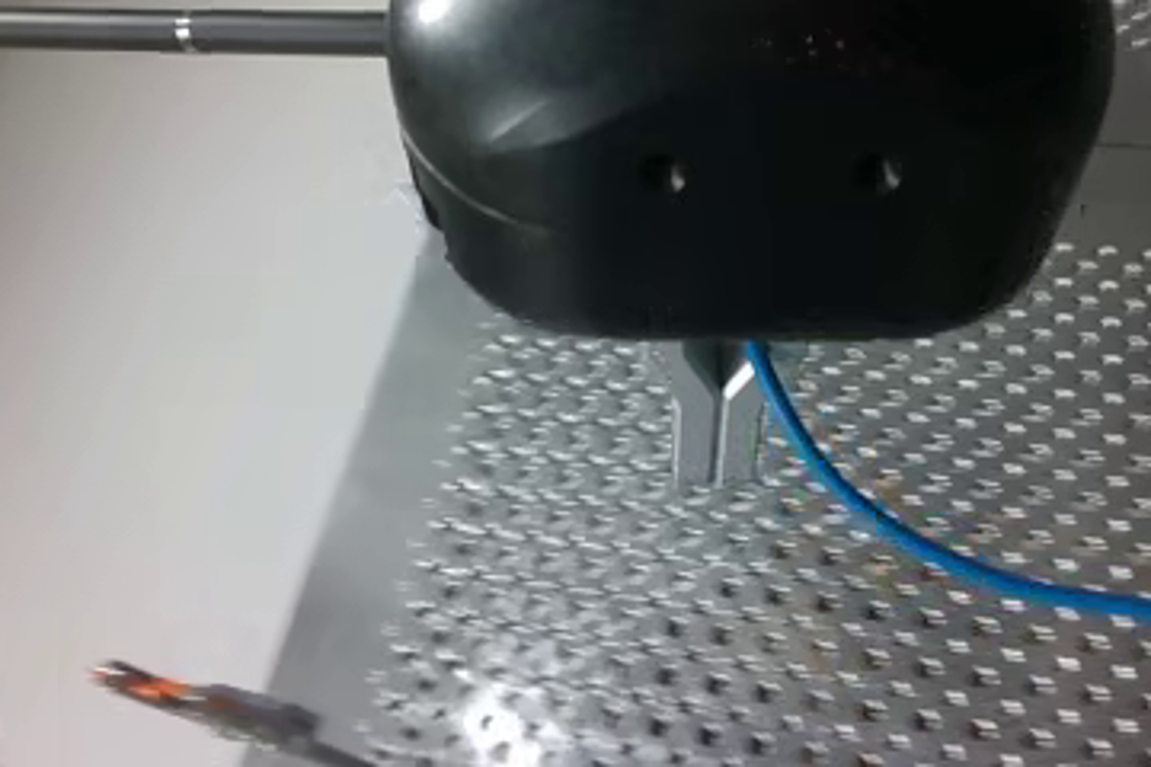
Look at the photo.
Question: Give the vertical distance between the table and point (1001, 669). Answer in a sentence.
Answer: It's 0.0 centimetres up.

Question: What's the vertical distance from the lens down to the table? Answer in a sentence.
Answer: The camera is at 39.0 centimetres.

